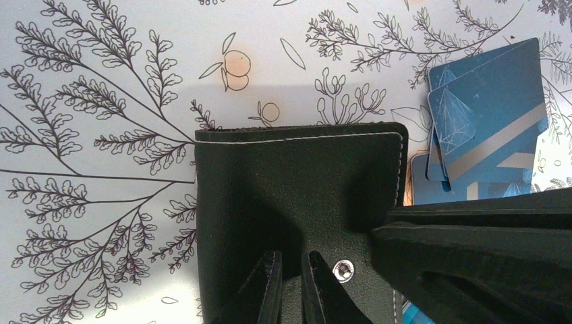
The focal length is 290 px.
### Should a person facing the camera turn right to look at the blue card at column 487, row 107? Format: JSON
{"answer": "no"}

### If this image were displayed normally, would the blue card at column 487, row 107 show up on the left or right half? Format: JSON
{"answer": "right"}

